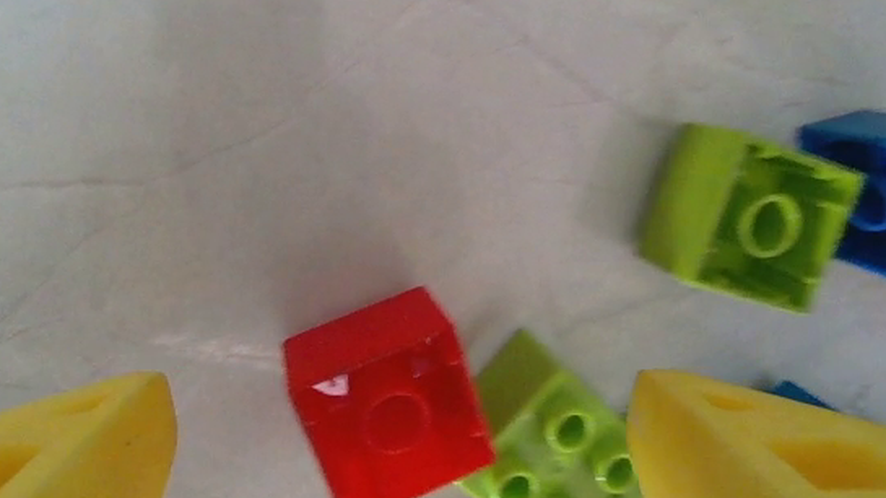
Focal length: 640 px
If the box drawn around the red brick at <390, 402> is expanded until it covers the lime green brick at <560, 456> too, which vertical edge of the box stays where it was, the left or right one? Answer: left
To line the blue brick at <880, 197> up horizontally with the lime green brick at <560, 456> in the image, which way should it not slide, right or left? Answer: right
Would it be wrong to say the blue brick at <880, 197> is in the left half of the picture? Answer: yes
